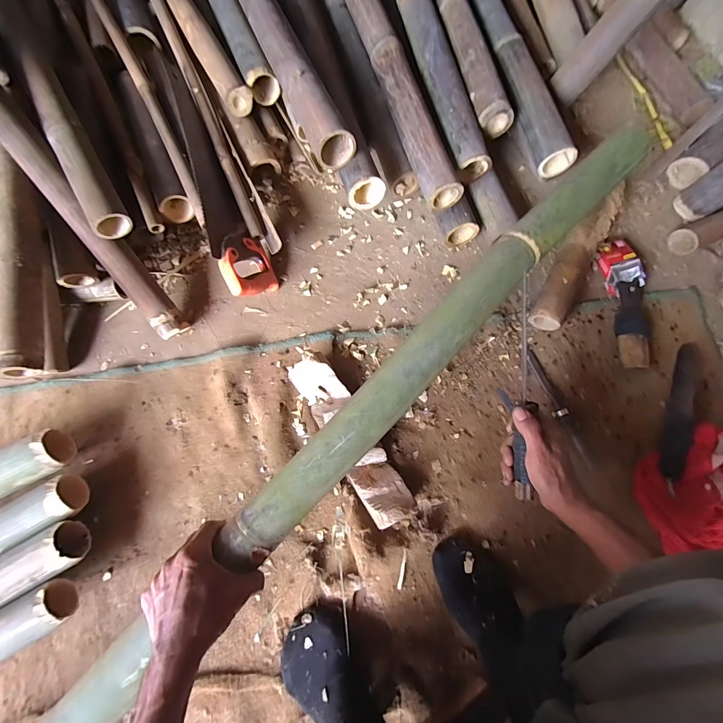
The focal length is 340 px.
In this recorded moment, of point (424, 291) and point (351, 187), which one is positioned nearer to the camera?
point (351, 187)

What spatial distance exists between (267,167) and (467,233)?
0.45m

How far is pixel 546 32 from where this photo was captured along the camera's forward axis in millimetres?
822

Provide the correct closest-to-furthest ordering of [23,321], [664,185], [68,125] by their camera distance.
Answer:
[23,321]
[68,125]
[664,185]

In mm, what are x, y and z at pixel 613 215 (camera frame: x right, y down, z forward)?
(492, -285, 671)

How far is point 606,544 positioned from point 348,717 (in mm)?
377

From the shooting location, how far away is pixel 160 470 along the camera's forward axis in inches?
23.30

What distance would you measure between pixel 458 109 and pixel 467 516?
0.74m

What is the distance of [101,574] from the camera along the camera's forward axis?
540 mm

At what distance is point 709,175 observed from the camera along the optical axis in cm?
67.7

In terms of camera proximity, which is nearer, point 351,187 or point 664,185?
point 351,187

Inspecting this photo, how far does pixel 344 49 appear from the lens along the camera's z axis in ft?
2.62

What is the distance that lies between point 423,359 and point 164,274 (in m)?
0.56

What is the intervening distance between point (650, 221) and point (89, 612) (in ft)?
4.10

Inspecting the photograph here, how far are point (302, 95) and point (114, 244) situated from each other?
0.41m

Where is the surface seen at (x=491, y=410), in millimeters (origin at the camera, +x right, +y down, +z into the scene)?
(235, 90, 623)

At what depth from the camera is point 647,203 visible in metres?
0.74

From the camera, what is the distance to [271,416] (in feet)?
1.99

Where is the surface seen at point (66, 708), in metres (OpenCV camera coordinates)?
(-0.321, 0.378, 0.375)

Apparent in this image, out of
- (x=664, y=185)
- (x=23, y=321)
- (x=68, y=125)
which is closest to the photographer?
(x=23, y=321)

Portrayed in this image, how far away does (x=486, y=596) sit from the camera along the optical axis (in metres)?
0.51

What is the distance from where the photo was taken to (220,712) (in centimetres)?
48.5

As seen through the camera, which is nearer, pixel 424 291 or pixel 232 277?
pixel 232 277
